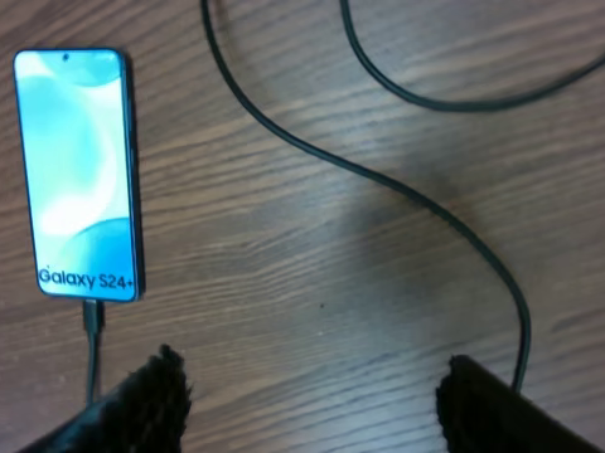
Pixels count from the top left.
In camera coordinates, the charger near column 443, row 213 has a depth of twenty-three centimetres.
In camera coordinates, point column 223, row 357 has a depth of twenty-eight centimetres.
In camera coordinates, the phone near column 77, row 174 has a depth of twenty-six centimetres.
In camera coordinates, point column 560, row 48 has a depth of twenty centimetres.
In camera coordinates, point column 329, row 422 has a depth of twenty-seven centimetres.
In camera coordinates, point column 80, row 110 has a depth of twenty-five centimetres.
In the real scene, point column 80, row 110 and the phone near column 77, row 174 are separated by four centimetres, point to point.
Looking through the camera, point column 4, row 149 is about twenty-eight centimetres away.
